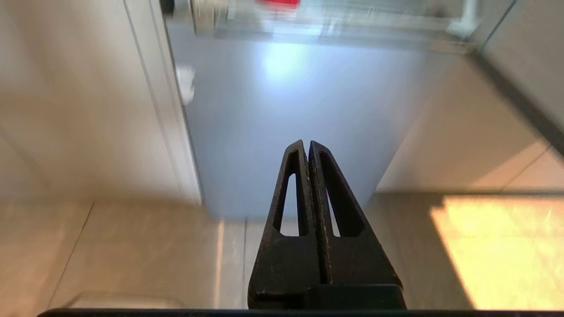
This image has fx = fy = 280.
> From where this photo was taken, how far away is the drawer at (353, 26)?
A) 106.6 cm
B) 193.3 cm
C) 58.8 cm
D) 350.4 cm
C) 58.8 cm
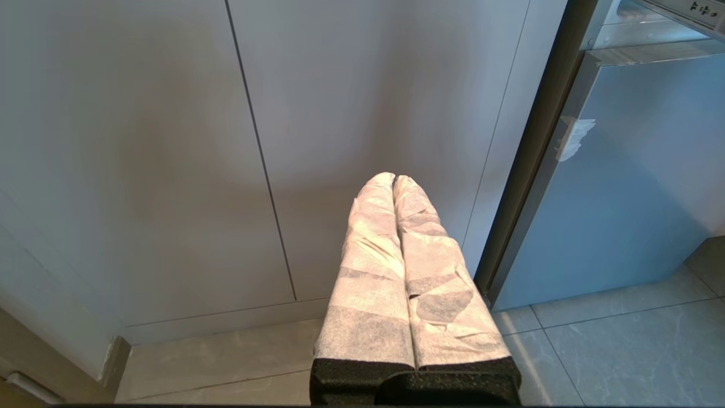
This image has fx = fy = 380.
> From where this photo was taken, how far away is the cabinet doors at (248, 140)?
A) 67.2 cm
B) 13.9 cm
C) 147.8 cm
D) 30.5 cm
A) 67.2 cm
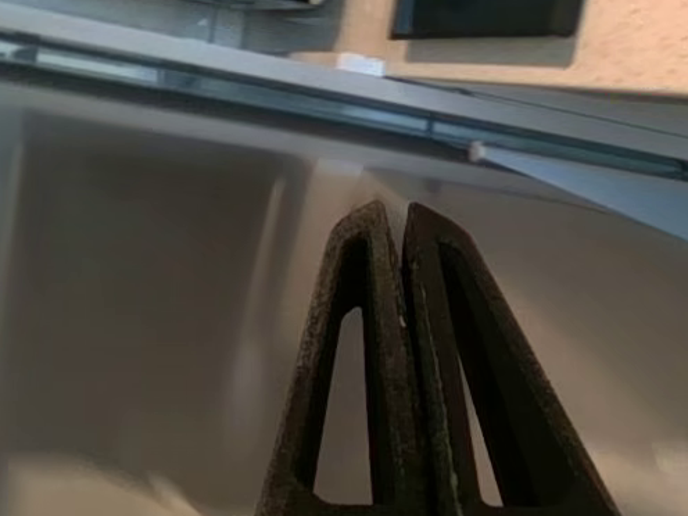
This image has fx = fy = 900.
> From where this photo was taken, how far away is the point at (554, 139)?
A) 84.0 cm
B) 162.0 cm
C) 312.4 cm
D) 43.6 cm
A) 84.0 cm
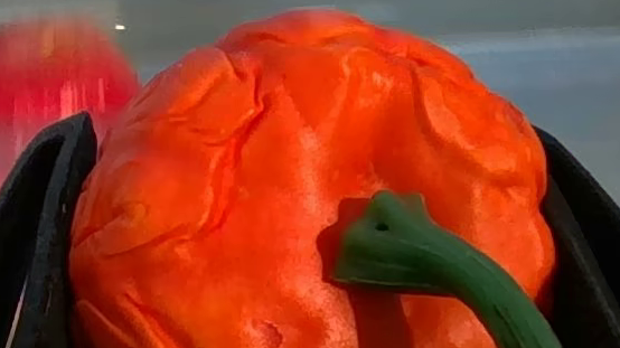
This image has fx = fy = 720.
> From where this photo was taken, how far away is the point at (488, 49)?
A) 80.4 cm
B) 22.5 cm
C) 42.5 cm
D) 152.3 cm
C) 42.5 cm
